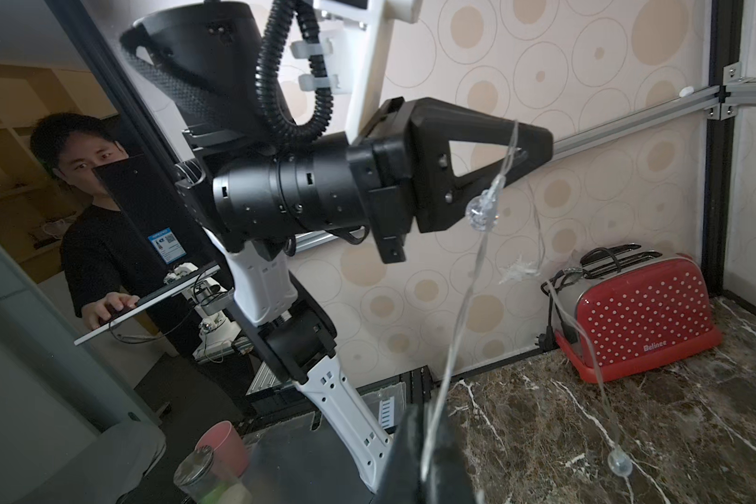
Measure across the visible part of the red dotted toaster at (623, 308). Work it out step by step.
Physical size ≈ 23.7 cm
Edges: (579, 323), (704, 282)
Size in the image = √((704 − 579)² + (323 − 282)²) = 132 px
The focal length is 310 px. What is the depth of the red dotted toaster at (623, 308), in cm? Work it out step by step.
Depth = focal length × physical size / size in the image = 310 × 23.7 / 132 = 55.7 cm
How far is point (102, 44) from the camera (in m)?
0.49
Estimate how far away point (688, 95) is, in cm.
58.3
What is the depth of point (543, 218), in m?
0.69
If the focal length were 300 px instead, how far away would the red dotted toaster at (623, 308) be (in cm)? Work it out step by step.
Depth = focal length × physical size / size in the image = 300 × 23.7 / 132 = 53.9 cm
